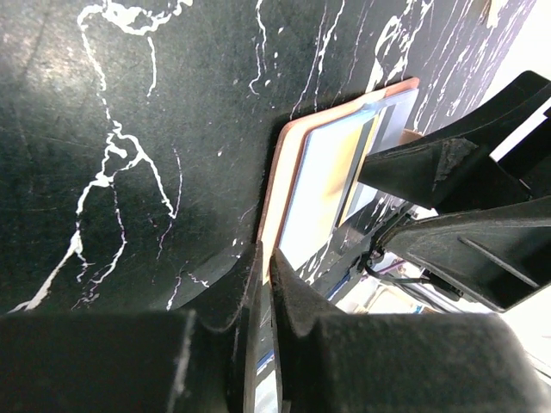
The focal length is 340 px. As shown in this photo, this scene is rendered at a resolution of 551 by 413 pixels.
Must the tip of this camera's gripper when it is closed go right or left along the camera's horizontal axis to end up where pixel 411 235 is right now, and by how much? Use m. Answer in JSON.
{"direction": "right", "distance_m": 0.071}

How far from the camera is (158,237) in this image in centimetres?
11.3

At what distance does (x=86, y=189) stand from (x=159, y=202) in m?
0.03

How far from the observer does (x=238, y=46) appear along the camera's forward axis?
0.321ft

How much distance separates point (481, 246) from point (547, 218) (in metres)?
0.03

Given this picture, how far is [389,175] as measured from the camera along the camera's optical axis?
0.706 ft

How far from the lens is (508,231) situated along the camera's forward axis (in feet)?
0.54

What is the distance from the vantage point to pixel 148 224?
0.11 meters

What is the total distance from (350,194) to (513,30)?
0.46 m

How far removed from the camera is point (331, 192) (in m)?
0.19

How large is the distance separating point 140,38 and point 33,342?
6.6cm

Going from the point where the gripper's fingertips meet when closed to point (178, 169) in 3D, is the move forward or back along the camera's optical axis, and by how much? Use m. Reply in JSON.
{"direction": "back", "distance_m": 0.045}

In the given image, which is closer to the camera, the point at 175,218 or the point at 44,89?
the point at 44,89

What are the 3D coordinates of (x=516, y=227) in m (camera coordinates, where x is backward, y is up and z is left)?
(-0.165, -0.009, -0.123)

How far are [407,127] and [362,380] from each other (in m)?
0.30

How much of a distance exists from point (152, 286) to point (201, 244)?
2.4cm

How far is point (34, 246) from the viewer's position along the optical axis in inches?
3.14

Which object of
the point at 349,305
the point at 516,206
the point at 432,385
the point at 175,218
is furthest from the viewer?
the point at 349,305

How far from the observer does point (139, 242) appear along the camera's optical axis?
10.7cm

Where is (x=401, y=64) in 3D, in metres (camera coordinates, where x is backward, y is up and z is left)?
(-0.204, 0.088, -0.081)

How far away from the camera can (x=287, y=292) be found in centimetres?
9.1

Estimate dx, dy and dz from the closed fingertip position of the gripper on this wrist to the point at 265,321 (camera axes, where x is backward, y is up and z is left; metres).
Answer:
(-0.109, -0.067, 0.001)

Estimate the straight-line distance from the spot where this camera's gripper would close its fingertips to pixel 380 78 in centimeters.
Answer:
12.1

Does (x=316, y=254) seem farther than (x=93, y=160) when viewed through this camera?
Yes

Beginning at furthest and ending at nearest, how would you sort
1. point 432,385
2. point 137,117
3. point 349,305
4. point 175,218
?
1. point 349,305
2. point 175,218
3. point 137,117
4. point 432,385

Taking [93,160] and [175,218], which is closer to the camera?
[93,160]

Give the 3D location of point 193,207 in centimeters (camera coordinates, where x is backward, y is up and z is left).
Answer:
(-11.9, 0.0, 2.7)
